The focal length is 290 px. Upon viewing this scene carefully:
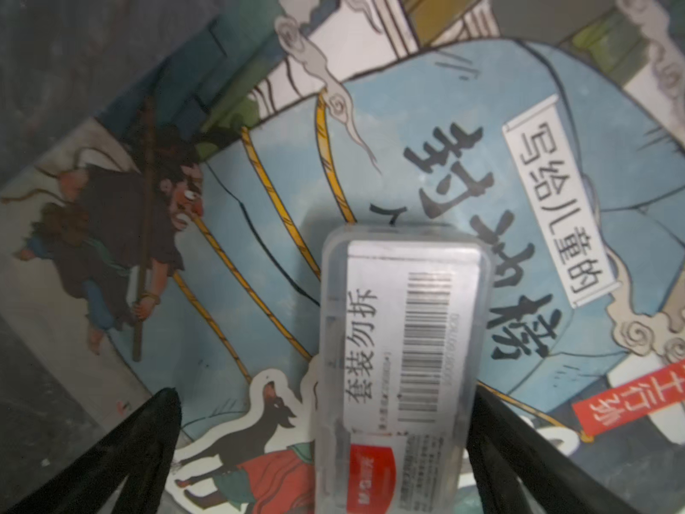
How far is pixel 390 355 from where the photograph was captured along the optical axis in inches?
3.00

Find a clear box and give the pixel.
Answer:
(400, 356)

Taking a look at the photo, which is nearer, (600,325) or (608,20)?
(608,20)

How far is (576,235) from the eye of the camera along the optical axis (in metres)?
0.090

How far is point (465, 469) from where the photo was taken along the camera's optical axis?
0.368ft

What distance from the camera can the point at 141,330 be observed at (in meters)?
0.093

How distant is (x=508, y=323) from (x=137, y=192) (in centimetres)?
12.1

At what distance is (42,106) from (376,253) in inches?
4.05

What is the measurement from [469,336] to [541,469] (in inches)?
1.13

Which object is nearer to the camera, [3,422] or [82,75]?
[82,75]

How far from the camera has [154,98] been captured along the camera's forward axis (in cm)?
7.5

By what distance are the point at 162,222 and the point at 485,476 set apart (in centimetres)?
11.9

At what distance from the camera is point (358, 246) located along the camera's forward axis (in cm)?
6.8

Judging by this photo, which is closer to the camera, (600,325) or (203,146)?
(203,146)

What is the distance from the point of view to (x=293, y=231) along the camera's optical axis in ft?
0.277

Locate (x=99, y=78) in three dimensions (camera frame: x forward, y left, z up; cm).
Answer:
(7.3, 6.8, 4.7)

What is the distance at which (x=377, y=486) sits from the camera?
0.287ft

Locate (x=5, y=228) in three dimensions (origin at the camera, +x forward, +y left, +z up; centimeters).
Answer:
(8.4, 10.8, 0.8)
